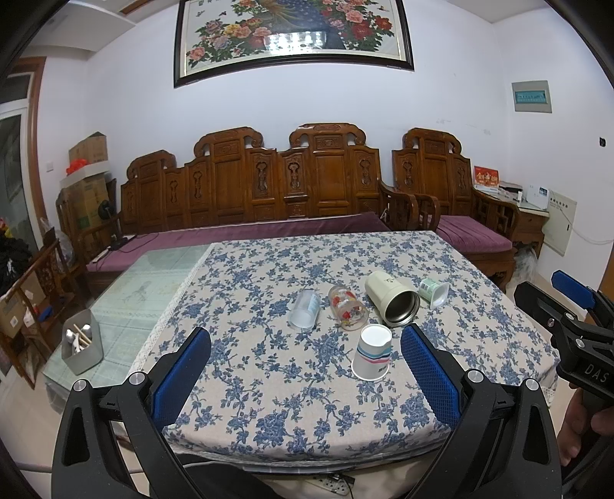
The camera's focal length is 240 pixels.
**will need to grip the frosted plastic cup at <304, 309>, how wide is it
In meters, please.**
0.054 m.

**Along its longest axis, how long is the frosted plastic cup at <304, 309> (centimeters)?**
9.7 cm.

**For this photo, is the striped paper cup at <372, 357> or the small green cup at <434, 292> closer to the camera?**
The striped paper cup.

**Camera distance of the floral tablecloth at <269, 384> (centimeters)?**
37.5 cm.

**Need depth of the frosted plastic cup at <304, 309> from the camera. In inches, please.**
18.9 in.

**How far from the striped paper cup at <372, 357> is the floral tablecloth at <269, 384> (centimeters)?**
18.7 cm.

